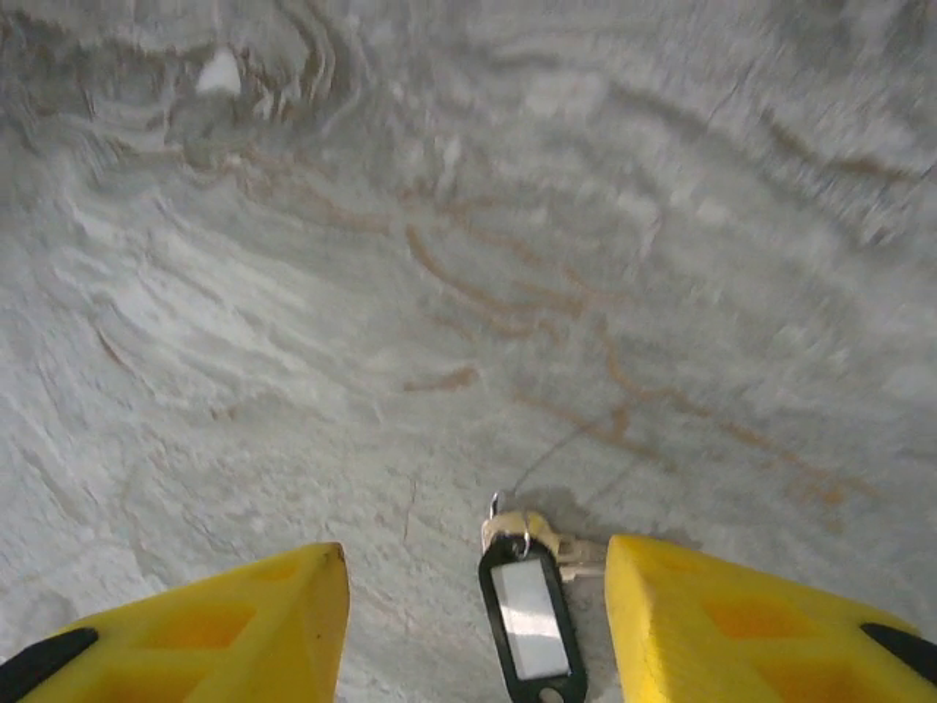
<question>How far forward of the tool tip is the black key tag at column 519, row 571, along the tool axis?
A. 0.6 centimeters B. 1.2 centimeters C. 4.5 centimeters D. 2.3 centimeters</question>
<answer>C</answer>
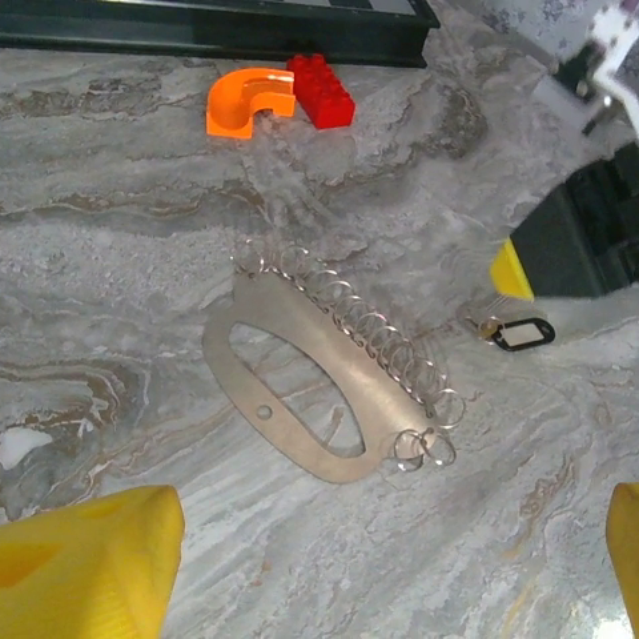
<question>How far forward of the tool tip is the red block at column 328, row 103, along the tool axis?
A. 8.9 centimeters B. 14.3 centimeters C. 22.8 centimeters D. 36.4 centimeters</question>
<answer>D</answer>
